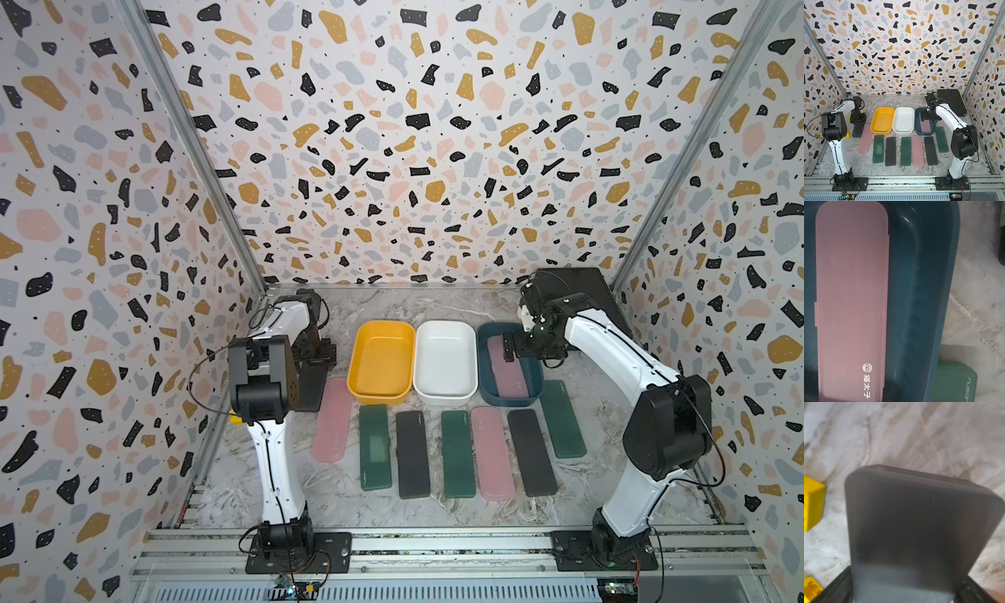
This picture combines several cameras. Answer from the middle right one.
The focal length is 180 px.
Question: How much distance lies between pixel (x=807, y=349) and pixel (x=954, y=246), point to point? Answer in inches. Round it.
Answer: 7 inches

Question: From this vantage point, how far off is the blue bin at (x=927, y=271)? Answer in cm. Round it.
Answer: 19 centimetres

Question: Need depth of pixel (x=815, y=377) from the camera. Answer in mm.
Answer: 196 millimetres

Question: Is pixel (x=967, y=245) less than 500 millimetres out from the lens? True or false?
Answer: true

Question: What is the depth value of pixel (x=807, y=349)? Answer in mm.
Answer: 192 millimetres

